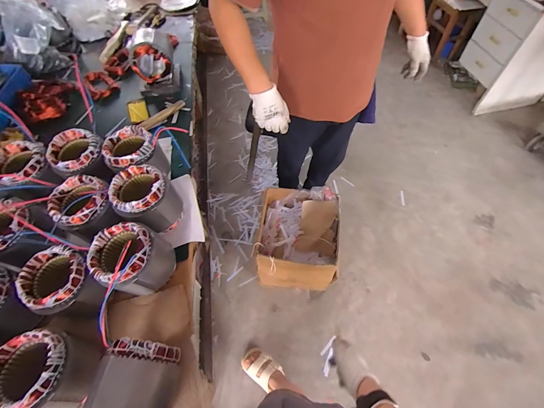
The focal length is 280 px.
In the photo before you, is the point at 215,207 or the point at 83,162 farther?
the point at 215,207

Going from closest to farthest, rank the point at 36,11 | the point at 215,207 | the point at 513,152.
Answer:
1. the point at 36,11
2. the point at 215,207
3. the point at 513,152

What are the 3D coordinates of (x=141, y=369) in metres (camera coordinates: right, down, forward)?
(-0.249, 0.318, 0.536)

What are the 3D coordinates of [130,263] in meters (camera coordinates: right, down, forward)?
(-0.306, 0.129, 0.607)

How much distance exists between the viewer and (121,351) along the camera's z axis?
546 mm

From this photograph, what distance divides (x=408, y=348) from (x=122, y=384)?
1.378 m

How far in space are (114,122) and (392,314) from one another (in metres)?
1.620

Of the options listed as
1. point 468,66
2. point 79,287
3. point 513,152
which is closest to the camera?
point 79,287

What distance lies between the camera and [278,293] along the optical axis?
1508mm

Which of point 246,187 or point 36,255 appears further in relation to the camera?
point 246,187

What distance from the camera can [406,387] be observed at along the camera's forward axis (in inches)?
50.15

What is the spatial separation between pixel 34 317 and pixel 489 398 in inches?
70.40

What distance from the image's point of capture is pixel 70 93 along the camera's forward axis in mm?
1143

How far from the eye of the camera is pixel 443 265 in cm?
152.2

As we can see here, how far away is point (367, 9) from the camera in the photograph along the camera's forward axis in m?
0.713

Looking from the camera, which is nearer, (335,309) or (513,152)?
(335,309)

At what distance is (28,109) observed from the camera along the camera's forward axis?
3.674ft

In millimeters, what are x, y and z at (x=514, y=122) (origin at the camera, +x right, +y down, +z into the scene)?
(1872, -631, 2160)

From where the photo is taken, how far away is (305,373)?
131.9 centimetres

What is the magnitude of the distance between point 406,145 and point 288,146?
3.721 feet

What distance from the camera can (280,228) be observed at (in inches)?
54.25

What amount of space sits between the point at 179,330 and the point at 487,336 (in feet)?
4.943

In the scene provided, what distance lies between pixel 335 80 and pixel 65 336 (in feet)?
3.156
